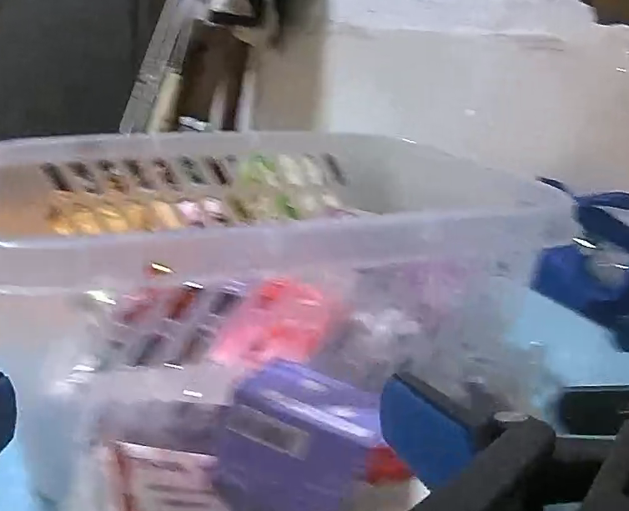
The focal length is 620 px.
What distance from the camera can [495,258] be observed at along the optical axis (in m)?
0.259

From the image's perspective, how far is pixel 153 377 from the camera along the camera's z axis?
21.3 cm

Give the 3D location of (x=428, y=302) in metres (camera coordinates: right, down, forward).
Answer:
(0.047, 0.019, 0.254)

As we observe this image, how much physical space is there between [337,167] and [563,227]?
17.7 cm

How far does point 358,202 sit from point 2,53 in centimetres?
237.7

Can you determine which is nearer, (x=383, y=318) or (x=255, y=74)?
(x=383, y=318)

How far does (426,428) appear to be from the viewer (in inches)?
4.75

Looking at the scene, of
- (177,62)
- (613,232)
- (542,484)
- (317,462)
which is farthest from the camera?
(177,62)

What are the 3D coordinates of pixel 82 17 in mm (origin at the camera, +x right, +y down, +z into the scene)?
(-964, -1025, 2388)

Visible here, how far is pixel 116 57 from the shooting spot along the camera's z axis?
253.2 centimetres

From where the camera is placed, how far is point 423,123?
1.130m

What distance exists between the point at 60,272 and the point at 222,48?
162.1 cm

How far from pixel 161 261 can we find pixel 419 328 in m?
0.118

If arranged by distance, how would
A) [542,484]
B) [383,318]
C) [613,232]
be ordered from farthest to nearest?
[613,232], [383,318], [542,484]

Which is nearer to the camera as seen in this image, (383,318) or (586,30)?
(383,318)

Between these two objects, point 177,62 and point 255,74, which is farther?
point 177,62

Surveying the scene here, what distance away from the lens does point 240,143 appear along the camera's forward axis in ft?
1.229

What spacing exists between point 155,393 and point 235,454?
0.042 m

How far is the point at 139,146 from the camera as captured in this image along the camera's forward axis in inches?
13.64

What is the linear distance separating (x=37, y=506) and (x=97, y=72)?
2.579 meters

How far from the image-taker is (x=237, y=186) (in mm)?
379

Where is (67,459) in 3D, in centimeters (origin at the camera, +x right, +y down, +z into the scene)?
(-9.4, 8.1, 21.9)

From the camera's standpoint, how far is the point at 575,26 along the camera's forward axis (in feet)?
2.667
